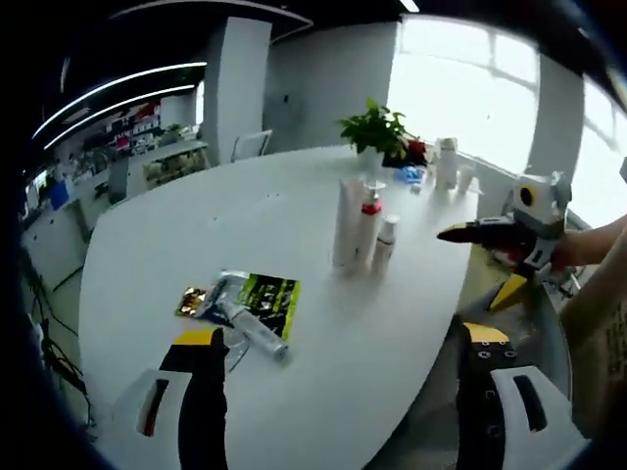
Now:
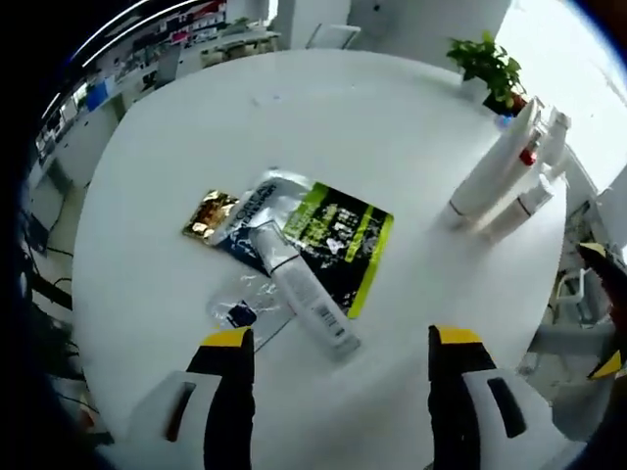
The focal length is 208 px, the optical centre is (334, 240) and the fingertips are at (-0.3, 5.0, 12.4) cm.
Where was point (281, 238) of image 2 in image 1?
[235, 304]
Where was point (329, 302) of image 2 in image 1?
[265, 327]
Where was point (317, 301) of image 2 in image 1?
[259, 327]
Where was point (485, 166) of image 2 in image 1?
[337, 228]
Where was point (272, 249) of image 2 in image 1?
[232, 309]
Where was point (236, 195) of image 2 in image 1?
[205, 288]
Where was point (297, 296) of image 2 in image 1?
[248, 327]
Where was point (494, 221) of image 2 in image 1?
[373, 261]
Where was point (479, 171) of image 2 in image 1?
[336, 233]
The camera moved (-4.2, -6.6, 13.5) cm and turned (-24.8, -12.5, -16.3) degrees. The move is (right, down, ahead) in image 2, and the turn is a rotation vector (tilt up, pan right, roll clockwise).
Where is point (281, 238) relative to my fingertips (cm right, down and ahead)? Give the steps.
In image 1: (235, 304)
Lens distortion: too large to triangulate
Estimated depth ≈ 17.6 cm
Right of the camera = (x - centre x) * depth / focal length = (281 - 334) * 17.6 / 208 = -4.5 cm
Down from the camera = (y - centre y) * depth / focal length = (238 - 240) * 17.6 / 208 = -0.2 cm
Offset = (right, down, depth) - fingertips = (-4.5, -0.2, 17.6) - (-0.3, 5.0, 12.4) = (-4.2, -5.2, 5.2) cm
Between the fingers? no
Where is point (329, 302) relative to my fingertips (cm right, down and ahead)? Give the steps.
In image 1: (265, 327)
Lens distortion: too large to triangulate
Estimated depth ≈ 14.5 cm
Right of the camera = (x - centre x) * depth / focal length = (329 - 334) * 14.5 / 208 = -0.3 cm
Down from the camera = (y - centre y) * depth / focal length = (302 - 240) * 14.5 / 208 = 4.3 cm
Offset = (right, down, depth) - fingertips = (-0.3, 4.3, 14.5) - (-0.3, 5.0, 12.4) = (0.0, -0.7, 2.1) cm
Between the fingers? no
